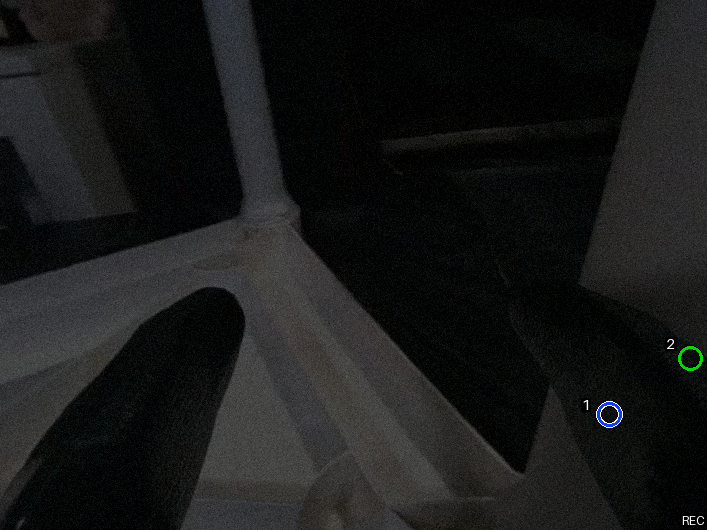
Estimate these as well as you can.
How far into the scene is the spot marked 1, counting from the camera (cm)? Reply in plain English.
In this image, the depth of the spot marked 1 is roughly 7.5 centimetres.
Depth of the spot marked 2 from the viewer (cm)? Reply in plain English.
The z-distance from the camera to the spot marked 2 is 7.0 centimetres.
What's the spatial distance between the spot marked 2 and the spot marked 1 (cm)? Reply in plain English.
The actual distance between the spot marked 2 and the spot marked 1 is close to 1.6 centimetres.
